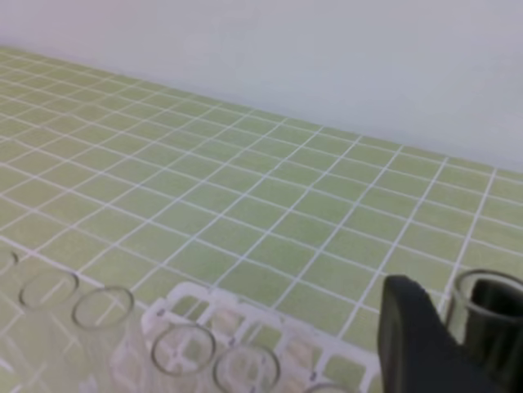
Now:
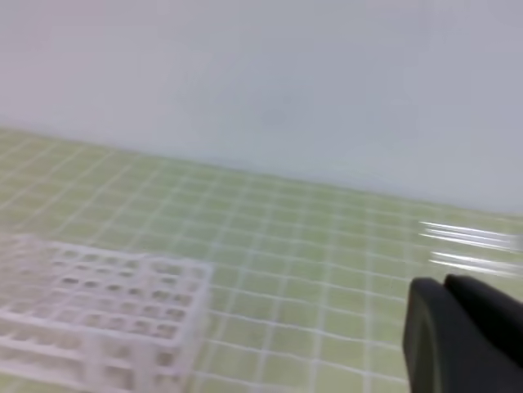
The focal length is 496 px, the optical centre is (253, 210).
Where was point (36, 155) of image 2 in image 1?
[262, 142]
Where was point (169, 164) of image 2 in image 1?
[453, 169]
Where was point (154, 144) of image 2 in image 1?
[426, 135]
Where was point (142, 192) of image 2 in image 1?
[422, 218]
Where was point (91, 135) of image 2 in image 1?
[332, 116]
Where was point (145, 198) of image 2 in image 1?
[429, 229]
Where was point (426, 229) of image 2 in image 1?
out of view
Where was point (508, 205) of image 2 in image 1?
out of view
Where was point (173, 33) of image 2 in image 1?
out of view
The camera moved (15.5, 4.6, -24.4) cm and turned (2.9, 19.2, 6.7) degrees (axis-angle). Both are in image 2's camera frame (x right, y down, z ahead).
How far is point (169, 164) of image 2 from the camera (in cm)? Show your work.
Match in image 1: (453, 169)
Lens distortion: small
With the camera's turn undone = (453, 169) rotated by (-2.9, -19.2, -6.7) degrees = (273, 184)
Disparity in x = 273 − 169 = 104 px
Pixels from centre = 273 − 253 = 20 px
Depth = (focal length × move right − pixels from centre × move ahead) ÷ disparity = (496 × 15.5 − 20 × (-24.4)) ÷ 104 = (7688 − (-488)) ÷ 104 = 8176 ÷ 104 = 78.6 cm
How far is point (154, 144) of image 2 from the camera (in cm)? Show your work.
Match in image 1: (426, 135)
Lens distortion: small
With the camera's turn undone = (426, 135) rotated by (-2.9, -19.2, -6.7) degrees = (245, 155)
Disparity in x = 245 − 154 = 91 px
Pixels from centre = 245 − 253 = -8 px
Depth = (focal length × move right − pixels from centre × move ahead) ÷ disparity = (496 × 15.5 − (-8) × (-24.4)) ÷ 91 = (7688 − 195.2) ÷ 91 = 7492.8 ÷ 91 = 82.3 cm
